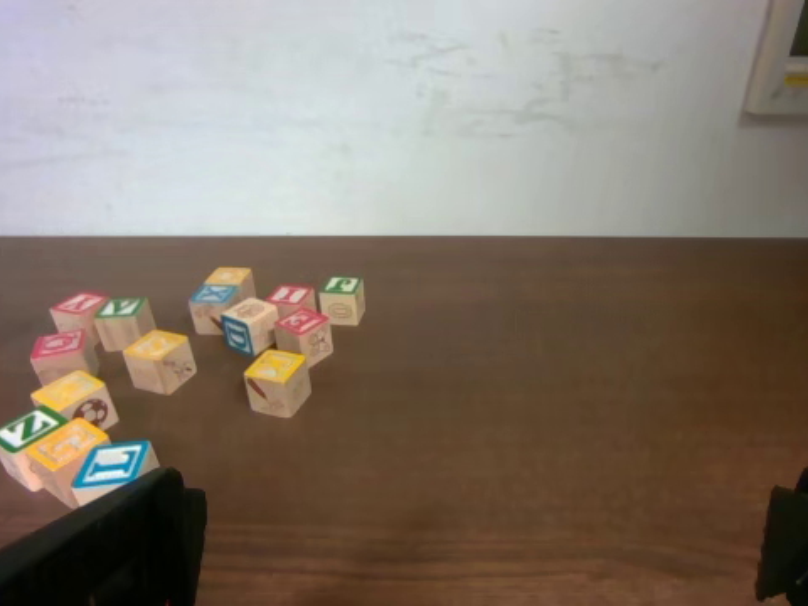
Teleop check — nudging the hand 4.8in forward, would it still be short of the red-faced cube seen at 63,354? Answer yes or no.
yes

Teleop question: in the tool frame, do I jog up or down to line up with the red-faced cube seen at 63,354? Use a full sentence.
In the tool frame, pointing straight at the red-faced cube seen at 63,354 requires the gripper to move down.

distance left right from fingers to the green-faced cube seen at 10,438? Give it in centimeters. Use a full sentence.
In the left-right direction, the green-faced cube seen at 10,438 is displaced from the claw by 24.6cm left.

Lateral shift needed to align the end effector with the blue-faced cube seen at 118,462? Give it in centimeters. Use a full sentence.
To line the gripper up with the blue-faced cube seen at 118,462, it needs to move 17.8cm left.

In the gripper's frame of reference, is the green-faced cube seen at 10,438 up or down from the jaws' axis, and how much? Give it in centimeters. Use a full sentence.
In the gripper's own frame, the vertical correction needed to align with the green-faced cube seen at 10,438 is 12.1cm down.

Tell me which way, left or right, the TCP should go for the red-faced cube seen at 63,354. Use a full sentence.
Relative to the end effector, the red-faced cube seen at 63,354 falls on the left.

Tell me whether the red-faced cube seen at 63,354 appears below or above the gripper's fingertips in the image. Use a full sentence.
In the image, the red-faced cube seen at 63,354 is above the gripper's fingertips.

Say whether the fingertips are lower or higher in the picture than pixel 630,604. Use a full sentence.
In the picture, the fingertips appear higher than pixel 630,604.

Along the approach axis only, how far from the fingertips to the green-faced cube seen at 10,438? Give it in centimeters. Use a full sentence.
The green-faced cube seen at 10,438 lies ahead of the gripper tips, along the gripper axis, by 16.5cm.

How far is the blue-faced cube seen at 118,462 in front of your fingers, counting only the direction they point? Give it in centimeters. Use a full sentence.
For the fingertips to be even with the blue-faced cube seen at 118,462, the arm must advance 15.0cm.

